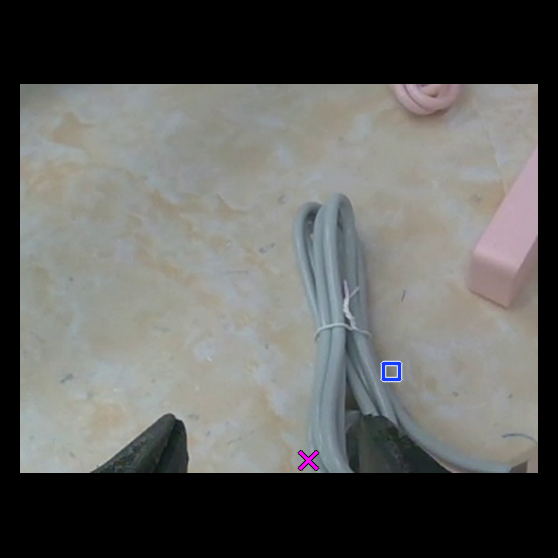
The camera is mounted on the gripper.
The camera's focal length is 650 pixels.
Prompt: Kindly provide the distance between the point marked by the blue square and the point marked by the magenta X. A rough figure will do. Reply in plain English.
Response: Looks like 7 cm.

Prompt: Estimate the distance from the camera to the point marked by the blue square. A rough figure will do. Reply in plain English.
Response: About 36 cm from the camera.

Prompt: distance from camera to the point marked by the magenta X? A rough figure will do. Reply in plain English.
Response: Depth: 34 cm.

